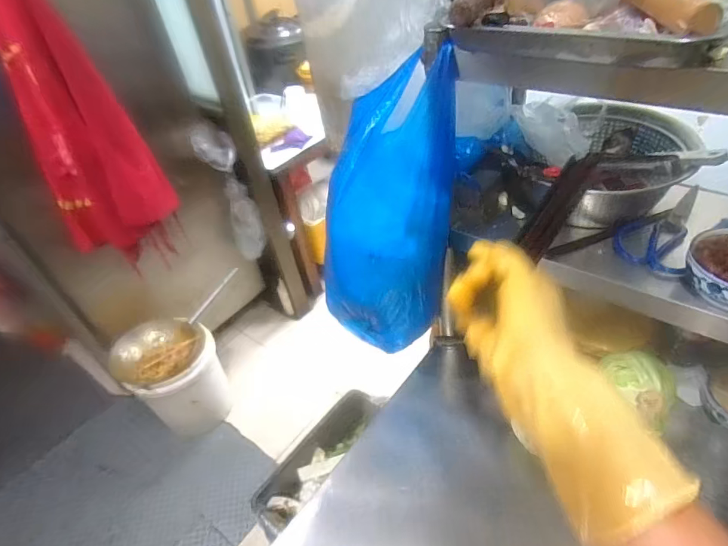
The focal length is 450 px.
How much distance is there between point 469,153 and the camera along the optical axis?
2.213 feet

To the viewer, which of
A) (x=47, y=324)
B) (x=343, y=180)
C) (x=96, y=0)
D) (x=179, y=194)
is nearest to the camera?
(x=343, y=180)

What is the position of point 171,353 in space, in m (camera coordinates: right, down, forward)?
(-0.668, 0.281, 1.607)

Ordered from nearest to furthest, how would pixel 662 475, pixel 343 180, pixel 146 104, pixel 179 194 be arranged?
1. pixel 662 475
2. pixel 343 180
3. pixel 146 104
4. pixel 179 194

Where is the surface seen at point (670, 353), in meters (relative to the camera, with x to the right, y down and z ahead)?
(0.558, 0.147, 0.780)

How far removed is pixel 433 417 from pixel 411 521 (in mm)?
170

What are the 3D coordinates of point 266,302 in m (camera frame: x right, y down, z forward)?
(-0.463, 0.141, 2.167)

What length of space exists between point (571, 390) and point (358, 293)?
0.434m

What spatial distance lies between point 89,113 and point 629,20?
130.4 centimetres

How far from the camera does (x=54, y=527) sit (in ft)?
5.148

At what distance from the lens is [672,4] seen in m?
0.379

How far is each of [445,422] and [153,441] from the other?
1425mm

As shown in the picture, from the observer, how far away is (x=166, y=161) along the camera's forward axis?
61.10 inches

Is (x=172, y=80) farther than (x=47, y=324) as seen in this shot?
No

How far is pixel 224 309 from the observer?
1.835 metres

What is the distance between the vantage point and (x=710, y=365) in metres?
0.741

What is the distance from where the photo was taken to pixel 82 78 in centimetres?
123.1

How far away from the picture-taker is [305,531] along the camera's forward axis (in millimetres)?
696

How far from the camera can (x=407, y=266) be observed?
25.97 inches

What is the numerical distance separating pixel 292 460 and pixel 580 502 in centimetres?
93.0

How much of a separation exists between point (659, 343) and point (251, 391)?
1587mm

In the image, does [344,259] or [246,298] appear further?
[246,298]

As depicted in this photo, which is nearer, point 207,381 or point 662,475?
point 662,475
